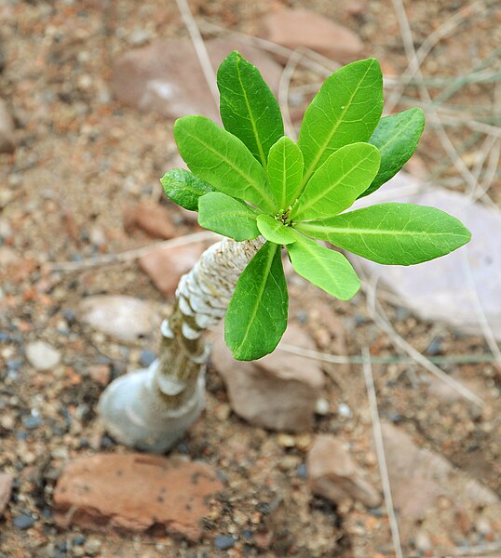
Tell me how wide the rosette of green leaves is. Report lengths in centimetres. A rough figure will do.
about 10cm
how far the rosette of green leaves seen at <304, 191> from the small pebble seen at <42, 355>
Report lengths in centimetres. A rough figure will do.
about 19cm
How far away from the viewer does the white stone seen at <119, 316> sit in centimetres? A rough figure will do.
about 53cm
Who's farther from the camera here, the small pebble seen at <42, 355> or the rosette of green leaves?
the small pebble
